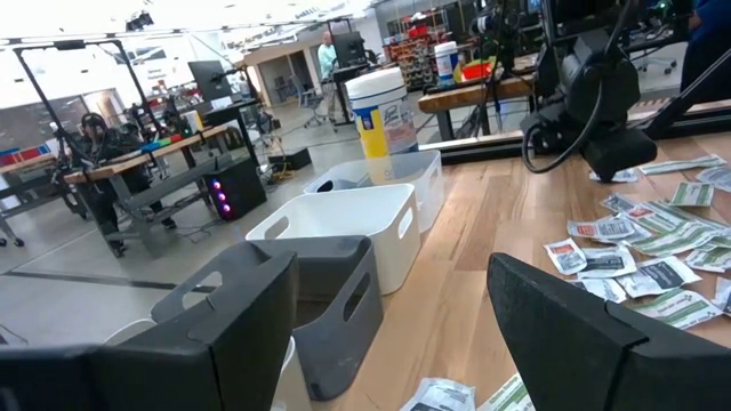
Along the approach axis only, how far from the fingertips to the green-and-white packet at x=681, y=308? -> approximately 0.151 metres
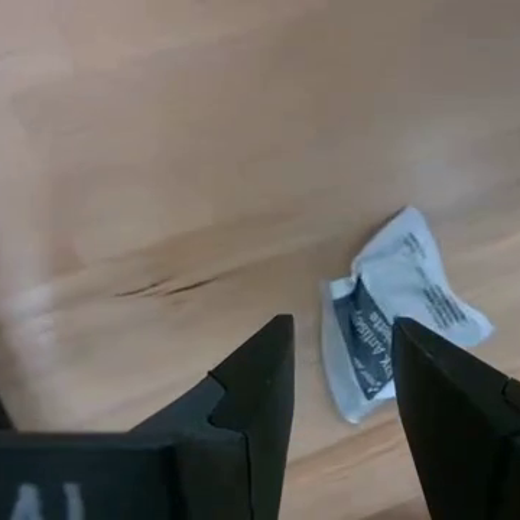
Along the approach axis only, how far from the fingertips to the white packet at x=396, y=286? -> approximately 0.032 metres
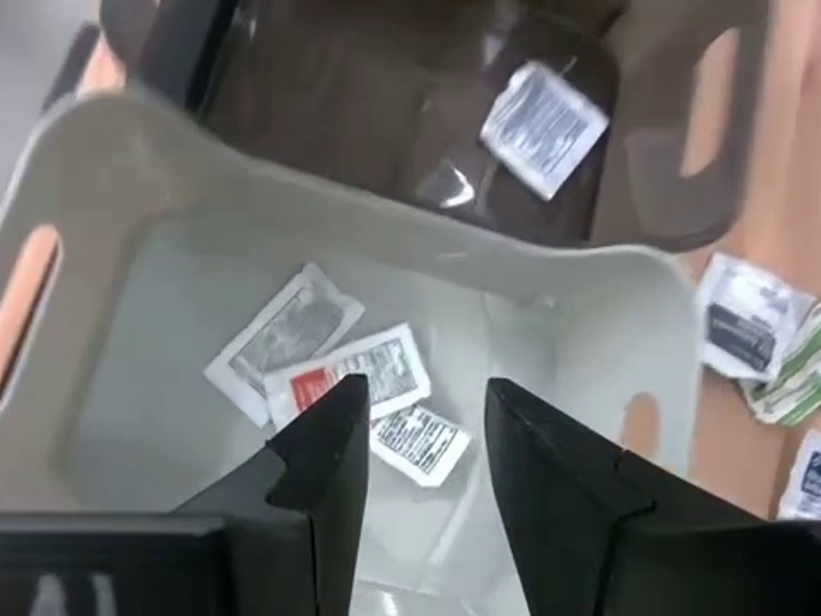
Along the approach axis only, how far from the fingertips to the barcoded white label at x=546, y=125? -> approximately 0.164 metres
